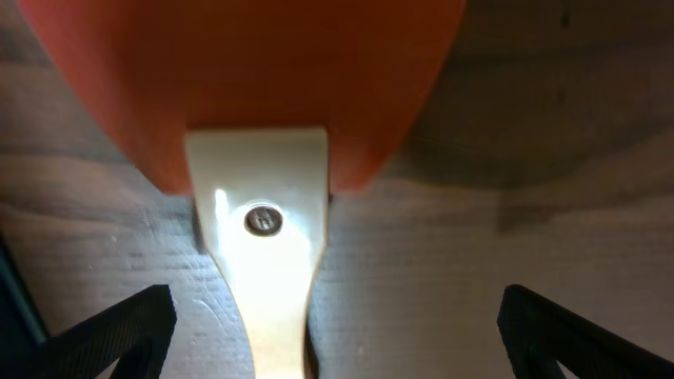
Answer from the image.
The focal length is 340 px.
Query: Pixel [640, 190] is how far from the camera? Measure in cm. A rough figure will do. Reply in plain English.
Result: Estimated at 11 cm.
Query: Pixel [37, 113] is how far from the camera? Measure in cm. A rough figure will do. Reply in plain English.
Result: Estimated at 9 cm.
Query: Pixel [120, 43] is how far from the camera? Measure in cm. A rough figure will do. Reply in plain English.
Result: Estimated at 7 cm.
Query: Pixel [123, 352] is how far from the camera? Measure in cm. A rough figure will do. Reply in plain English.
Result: Estimated at 7 cm.
